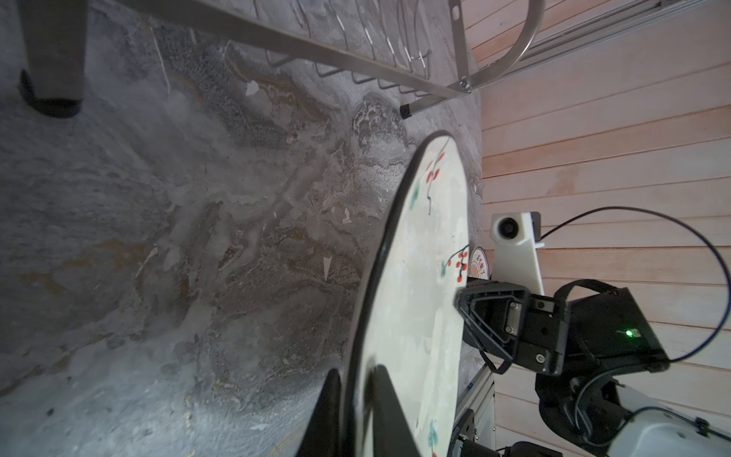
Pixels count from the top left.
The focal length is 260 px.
Question: what's the side-to-side gap from the fingers to the dish rack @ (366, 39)
In millimetres, please.
Answer: right by 8

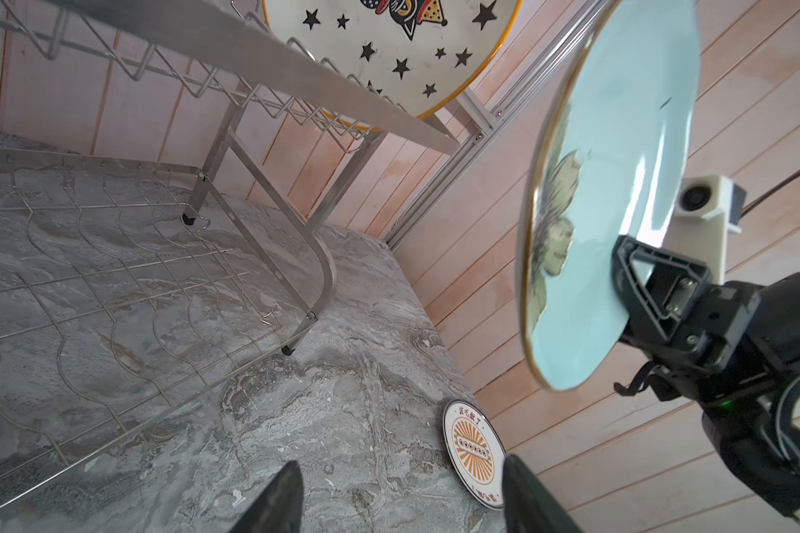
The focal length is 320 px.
Question: what's the side-to-side gap from the fingers to the dish rack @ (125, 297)
In millimetres, please.
Answer: left by 294

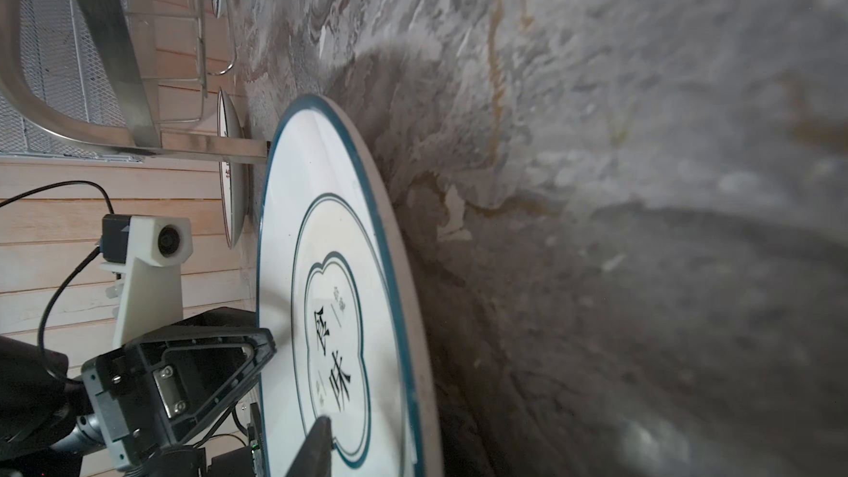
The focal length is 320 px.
Question: what's the side-to-side gap from the fingers to the cream plate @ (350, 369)
In millimetres, please.
Answer: left by 12

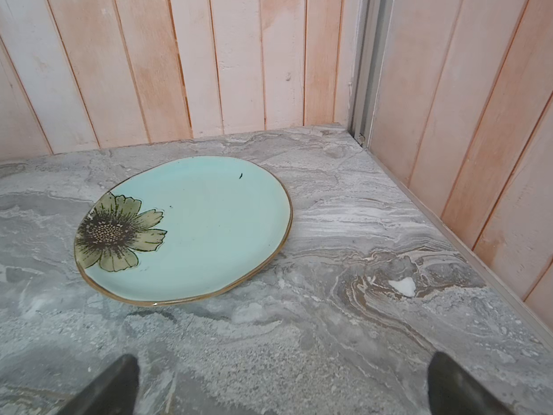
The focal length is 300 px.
Question: what's the side-to-side gap from the fingers to the blue plate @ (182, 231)
In millimetres, please.
Answer: left by 106

